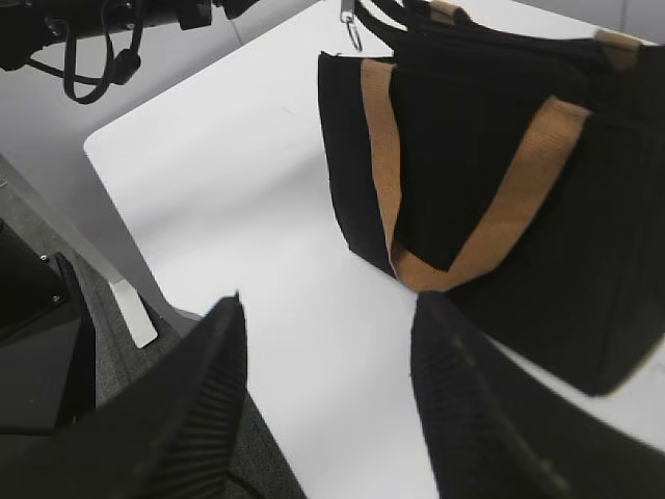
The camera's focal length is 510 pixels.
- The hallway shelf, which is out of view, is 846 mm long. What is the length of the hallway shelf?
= 846 mm
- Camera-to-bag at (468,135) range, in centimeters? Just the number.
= 29.5
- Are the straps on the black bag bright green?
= No, they're tan or brown.
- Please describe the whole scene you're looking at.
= A black fabric bag with tan straps lies on a white table, with my two dark gripper fingers in the foreground. Black equipment with a looped cable is at the upper left, and a dark floor and another black object are visible beside the table.
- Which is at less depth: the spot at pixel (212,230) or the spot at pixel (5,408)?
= spot at pixel (5,408)
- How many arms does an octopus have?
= An octopus has eight arms.
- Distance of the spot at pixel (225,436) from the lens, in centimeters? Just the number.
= 10.1
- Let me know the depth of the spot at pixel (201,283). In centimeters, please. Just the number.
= 52.3
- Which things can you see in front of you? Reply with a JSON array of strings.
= ["black bag with tan straps", "white table", "black gripper fingers", "black cable", "dark floor"]
